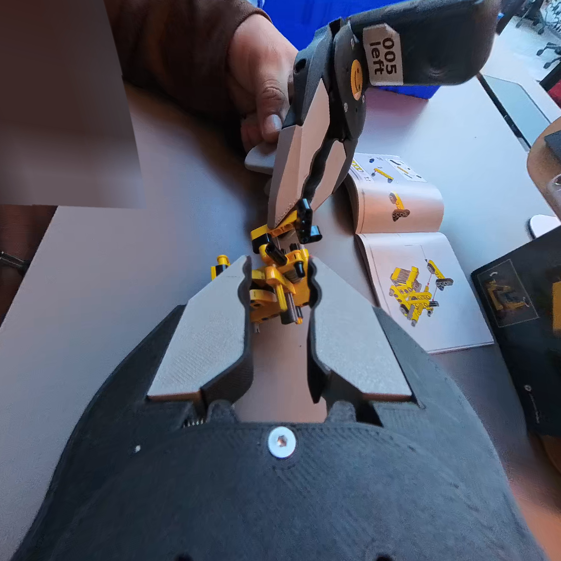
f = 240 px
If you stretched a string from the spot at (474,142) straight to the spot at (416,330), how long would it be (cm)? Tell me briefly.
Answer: Around 34.0cm.
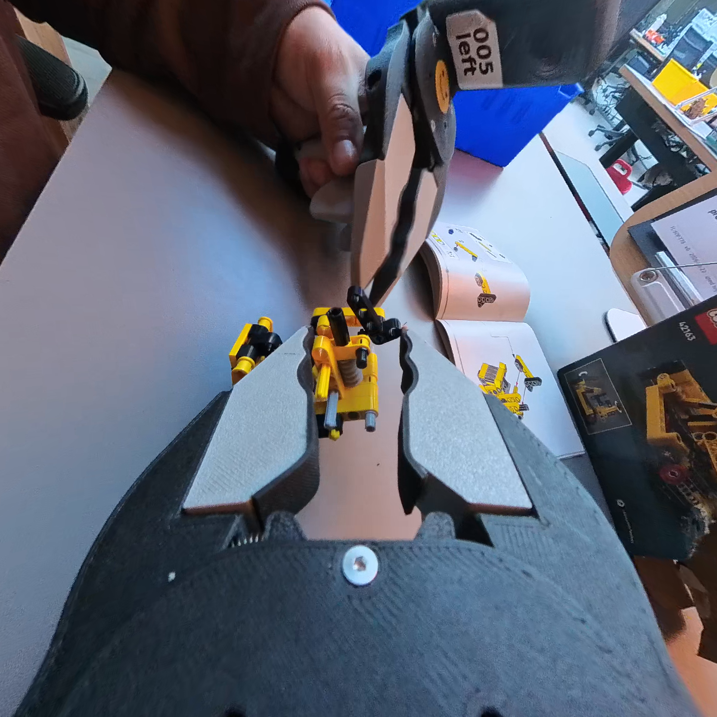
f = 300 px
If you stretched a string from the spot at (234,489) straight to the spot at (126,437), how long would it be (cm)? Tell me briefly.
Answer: Around 10.7cm.
